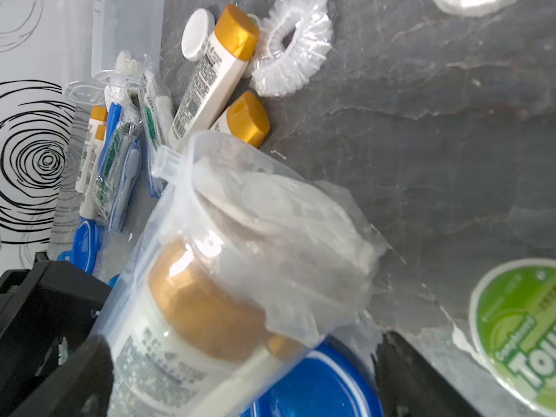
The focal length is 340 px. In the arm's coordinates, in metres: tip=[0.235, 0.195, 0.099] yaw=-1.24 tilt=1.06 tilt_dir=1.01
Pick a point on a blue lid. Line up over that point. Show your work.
Blue lid: at (315, 408)
Going straight down, the gripper lands at: (262, 348)
Offset right in the image ≈ -0.048 m (measured in the arm's xy plane; from this camera angle, the point appears right of the landing spot)
Offset up in the image ≈ -0.045 m
Image right, in the arm's axes = (cos(yaw), sin(yaw)) = (cos(-1.24), sin(-1.24)) = (0.325, -0.946)
Image up, in the arm's axes = (-sin(yaw), cos(yaw)) = (0.946, 0.325)
Move = offset right × image right + offset up × image up = -0.048 × (0.325, -0.946) + (-0.045) × (0.946, 0.325) = (-0.058, 0.031) m
New position = tip + move = (0.235, 0.195) + (-0.058, 0.031) = (0.177, 0.226) m
Distance to move = √((-0.058)² + 0.031²) = 0.066 m
Lined up before the move (within 0.02 m)? 0.066 ≥ 0.02, so no
